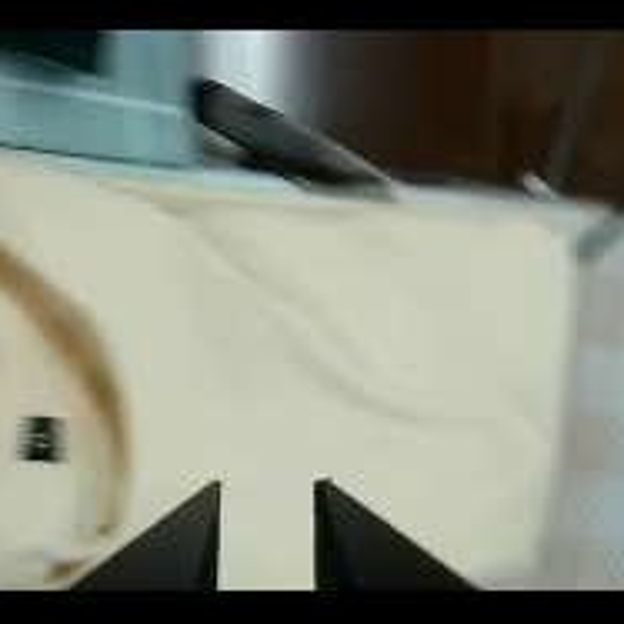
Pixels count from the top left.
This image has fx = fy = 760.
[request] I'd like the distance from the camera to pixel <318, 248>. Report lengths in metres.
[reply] approximately 0.394 m
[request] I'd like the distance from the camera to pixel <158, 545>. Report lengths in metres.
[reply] approximately 0.146 m
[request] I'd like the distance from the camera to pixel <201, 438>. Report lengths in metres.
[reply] approximately 0.388 m
